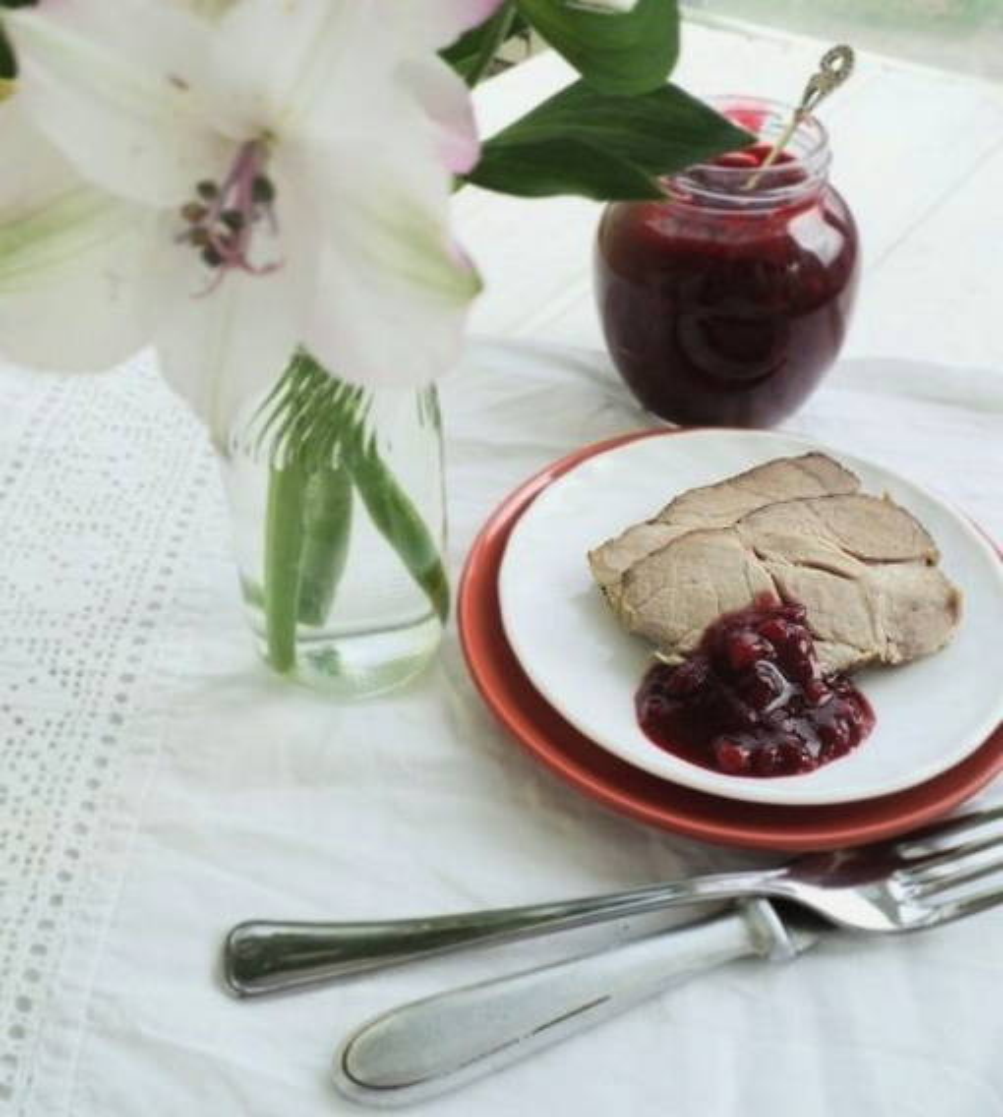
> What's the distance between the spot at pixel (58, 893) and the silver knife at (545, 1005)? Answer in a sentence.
The vector from the spot at pixel (58, 893) to the silver knife at (545, 1005) has a length of 124 mm.
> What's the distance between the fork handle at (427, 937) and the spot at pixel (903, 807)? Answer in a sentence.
The vector from the fork handle at (427, 937) to the spot at pixel (903, 807) has a length of 120 mm.
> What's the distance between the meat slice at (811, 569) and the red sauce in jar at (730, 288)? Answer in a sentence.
The vector from the meat slice at (811, 569) to the red sauce in jar at (730, 288) has a length of 96 mm.
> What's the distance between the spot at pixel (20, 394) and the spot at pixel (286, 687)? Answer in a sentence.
The vector from the spot at pixel (20, 394) to the spot at pixel (286, 687) has a length of 173 mm.
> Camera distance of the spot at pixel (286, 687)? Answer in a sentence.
From the viewpoint of this photo, the spot at pixel (286, 687) is 587 mm away.
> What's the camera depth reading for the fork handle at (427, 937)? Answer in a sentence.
The fork handle at (427, 937) appears at a camera distance of 511 mm.
